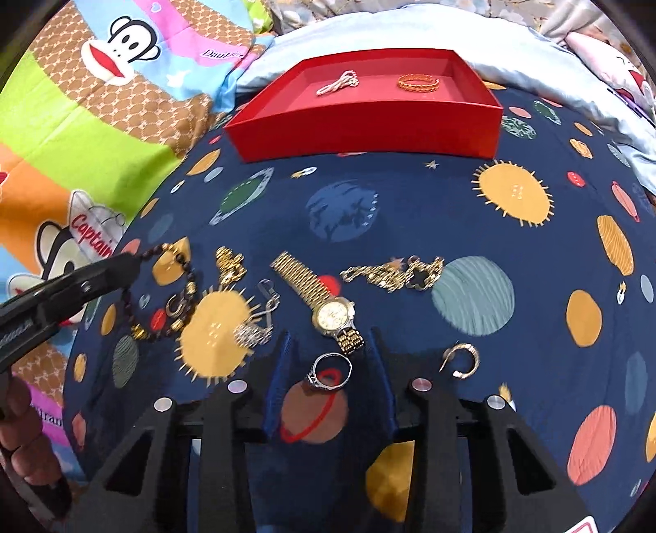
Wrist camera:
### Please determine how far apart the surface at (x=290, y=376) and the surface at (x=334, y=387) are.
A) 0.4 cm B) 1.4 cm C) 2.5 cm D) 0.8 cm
C

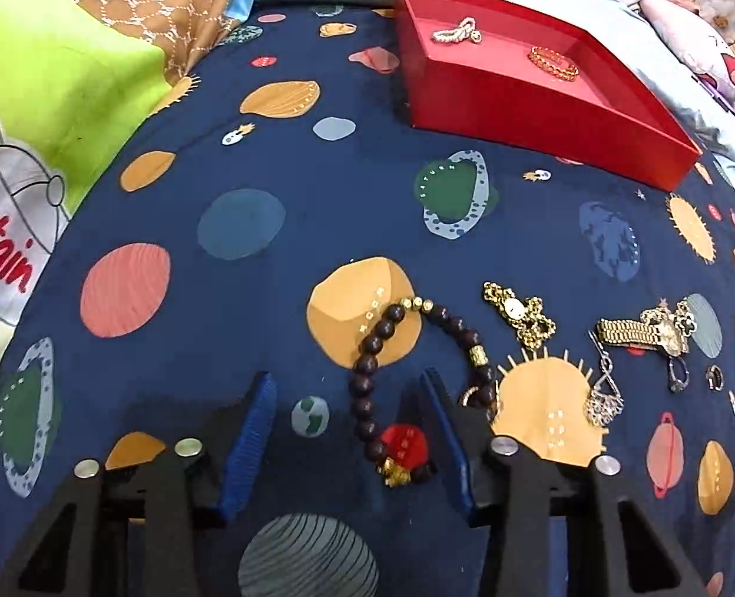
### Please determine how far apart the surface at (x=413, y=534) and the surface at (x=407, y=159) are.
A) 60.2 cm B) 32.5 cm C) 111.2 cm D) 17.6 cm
D

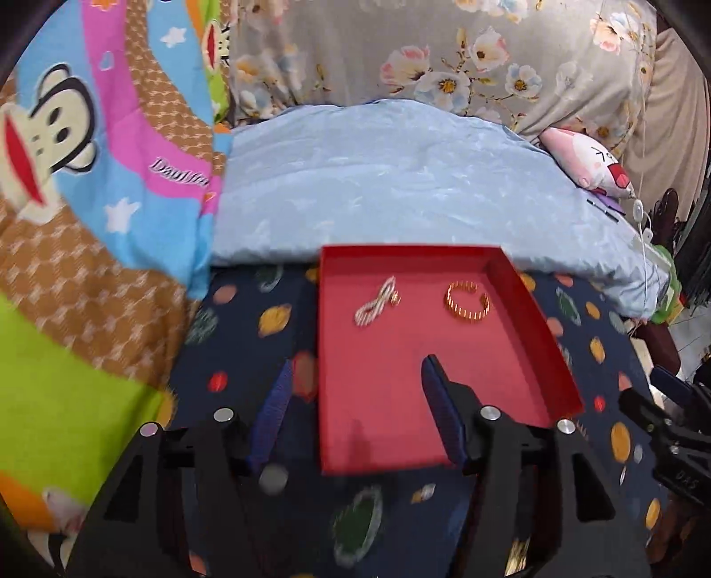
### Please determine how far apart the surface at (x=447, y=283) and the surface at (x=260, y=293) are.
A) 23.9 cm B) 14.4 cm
A

